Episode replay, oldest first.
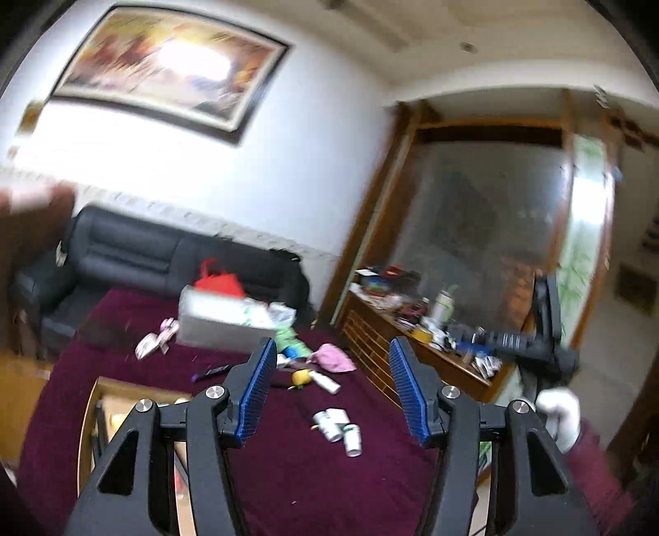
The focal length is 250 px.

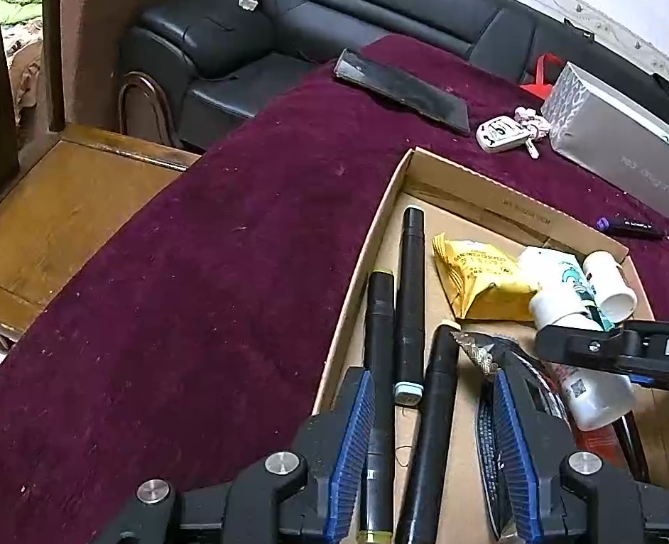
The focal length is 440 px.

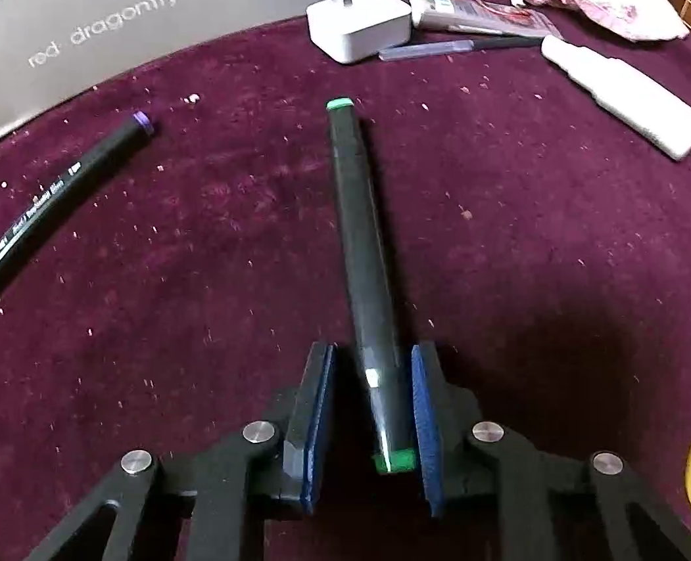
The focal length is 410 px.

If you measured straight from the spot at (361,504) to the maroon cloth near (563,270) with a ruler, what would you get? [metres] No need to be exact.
0.1 m.
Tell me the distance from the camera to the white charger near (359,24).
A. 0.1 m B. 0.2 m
B. 0.2 m
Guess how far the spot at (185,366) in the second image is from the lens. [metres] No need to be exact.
0.2 m.
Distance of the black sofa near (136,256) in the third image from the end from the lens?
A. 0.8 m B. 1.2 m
B. 1.2 m
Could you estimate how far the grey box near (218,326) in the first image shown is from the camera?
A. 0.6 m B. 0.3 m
A. 0.6 m
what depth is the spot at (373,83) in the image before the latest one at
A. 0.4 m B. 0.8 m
A. 0.4 m
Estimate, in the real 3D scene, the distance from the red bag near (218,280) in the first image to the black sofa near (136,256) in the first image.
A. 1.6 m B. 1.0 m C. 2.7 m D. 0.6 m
D. 0.6 m
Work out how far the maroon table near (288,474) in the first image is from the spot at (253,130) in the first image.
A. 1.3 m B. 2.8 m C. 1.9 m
C. 1.9 m
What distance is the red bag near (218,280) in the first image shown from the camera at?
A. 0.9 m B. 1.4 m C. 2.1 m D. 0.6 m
B. 1.4 m
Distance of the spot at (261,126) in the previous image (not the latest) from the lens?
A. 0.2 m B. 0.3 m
B. 0.3 m
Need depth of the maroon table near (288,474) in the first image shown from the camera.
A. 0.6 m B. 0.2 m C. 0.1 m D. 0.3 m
D. 0.3 m
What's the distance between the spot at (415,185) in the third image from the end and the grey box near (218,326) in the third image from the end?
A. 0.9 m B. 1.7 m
B. 1.7 m
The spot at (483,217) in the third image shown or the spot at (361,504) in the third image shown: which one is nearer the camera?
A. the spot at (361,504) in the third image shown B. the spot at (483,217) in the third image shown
A. the spot at (361,504) in the third image shown
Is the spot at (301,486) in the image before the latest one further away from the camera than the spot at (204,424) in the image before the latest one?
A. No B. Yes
A. No
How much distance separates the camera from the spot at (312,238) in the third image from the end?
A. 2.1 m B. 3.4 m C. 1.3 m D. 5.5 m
A. 2.1 m
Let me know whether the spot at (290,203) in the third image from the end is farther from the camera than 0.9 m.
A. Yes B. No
A. Yes
